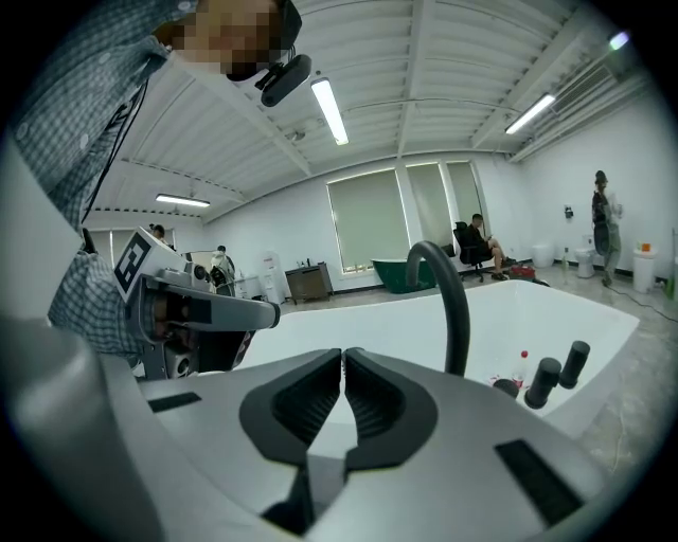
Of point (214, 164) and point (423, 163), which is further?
point (423, 163)

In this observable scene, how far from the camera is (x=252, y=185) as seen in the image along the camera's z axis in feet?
10.639

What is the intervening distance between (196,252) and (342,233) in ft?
13.371

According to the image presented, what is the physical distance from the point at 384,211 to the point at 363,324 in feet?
9.936

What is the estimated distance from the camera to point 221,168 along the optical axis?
2258 mm

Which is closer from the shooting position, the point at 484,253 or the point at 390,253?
the point at 484,253

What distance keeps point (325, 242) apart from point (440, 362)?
3.165 metres

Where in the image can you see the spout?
(452, 306)

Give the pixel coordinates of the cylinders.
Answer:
(542, 380)

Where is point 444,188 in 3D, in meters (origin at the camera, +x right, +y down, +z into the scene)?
(2.248, -1.797, 2.949)

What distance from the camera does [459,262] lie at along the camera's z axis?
9.858 ft

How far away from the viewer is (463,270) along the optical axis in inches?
117.85

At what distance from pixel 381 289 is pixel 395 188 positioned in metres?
2.207

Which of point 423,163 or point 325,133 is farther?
point 423,163

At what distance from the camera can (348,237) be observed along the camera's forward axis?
3.479 meters

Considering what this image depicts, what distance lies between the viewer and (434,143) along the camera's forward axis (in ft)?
8.306

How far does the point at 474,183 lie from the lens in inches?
109.12

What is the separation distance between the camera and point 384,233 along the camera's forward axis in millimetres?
3349

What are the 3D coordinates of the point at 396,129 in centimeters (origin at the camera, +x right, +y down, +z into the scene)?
(97.0, -252.2, 222.4)
